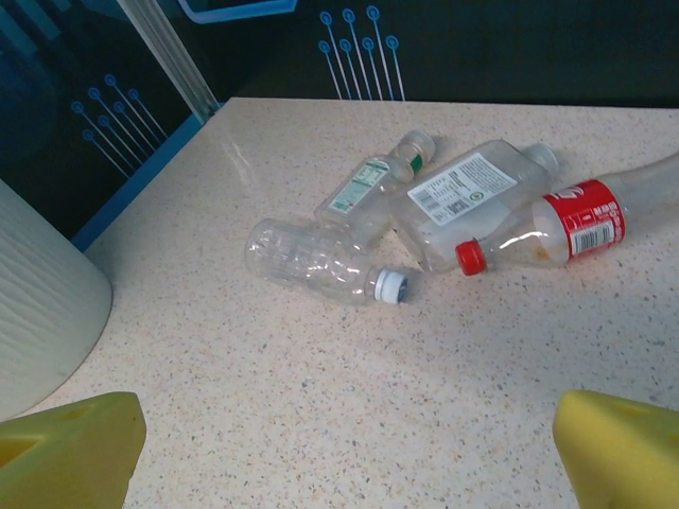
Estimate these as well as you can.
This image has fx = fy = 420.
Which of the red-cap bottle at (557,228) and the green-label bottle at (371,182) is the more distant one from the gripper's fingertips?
green-label bottle
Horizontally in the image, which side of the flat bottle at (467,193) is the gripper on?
left
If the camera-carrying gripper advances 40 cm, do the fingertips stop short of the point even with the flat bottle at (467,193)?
nope
